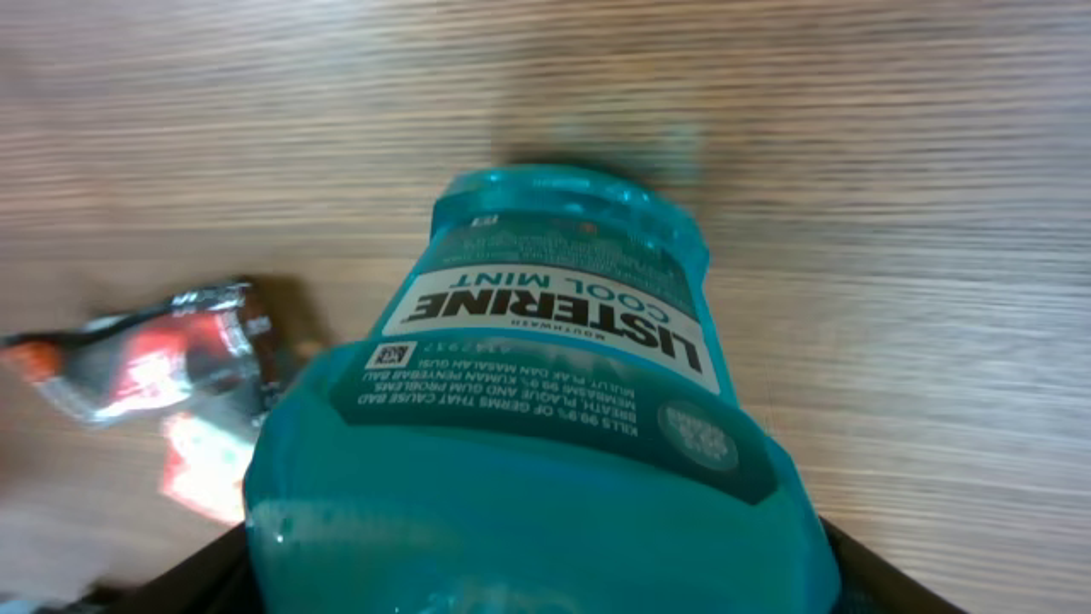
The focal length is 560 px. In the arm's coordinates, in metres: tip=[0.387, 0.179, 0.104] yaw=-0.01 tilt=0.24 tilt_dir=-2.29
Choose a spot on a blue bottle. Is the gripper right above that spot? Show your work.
Blue bottle: pixel (517, 463)
Spot straight below the gripper: (596, 215)
Gap right in the image ≈ 0.001 m
Gap up in the image ≈ 0.033 m, after correcting for the viewing angle (in raw pixels, the point is below the landing spot)
Image right, in the arm's axes = (cos(yaw), sin(yaw)) = (cos(-0.01), sin(-0.01)) = (1.000, -0.010)
Image up, in the arm's axes = (-sin(yaw), cos(yaw)) = (0.010, 1.000)
Move = gap right * image right + gap up * image up = 0.001 * (1.000, -0.010) + 0.033 * (0.010, 1.000) = (0.001, 0.033) m
New position = tip + move = (0.387, 0.179) + (0.001, 0.033) = (0.388, 0.212) m
Length of the move = sqrt(0.001^2 + 0.033^2) = 0.033 m
Lined up (within 0.02 m)? 0.033 >= 0.02, so no
